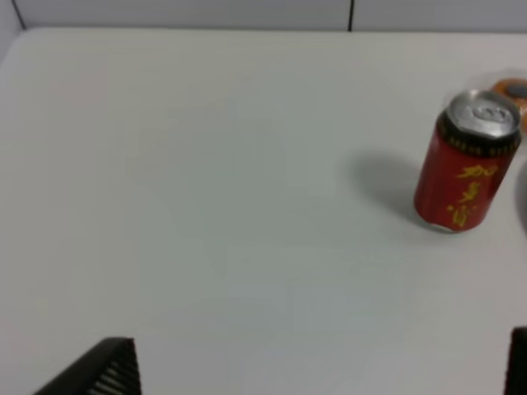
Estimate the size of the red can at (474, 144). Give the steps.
True size ≈ 12.0 cm
Endpoints: (446, 229), (492, 91)
Size in the image = √((492 − 446)² + (229 − 91)²) = 145 px
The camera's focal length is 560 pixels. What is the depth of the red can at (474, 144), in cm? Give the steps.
Distance = focal length × true size ÷ size in the image = 560 × 12.0 ÷ 145 = 46.3 cm
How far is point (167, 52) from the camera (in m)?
0.648
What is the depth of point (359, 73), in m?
0.635
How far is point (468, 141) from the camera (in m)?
0.415
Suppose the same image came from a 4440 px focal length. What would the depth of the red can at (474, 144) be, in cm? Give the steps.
Distance = focal length × true size ÷ size in the image = 4440 × 12.0 ÷ 145 = 367.4 cm
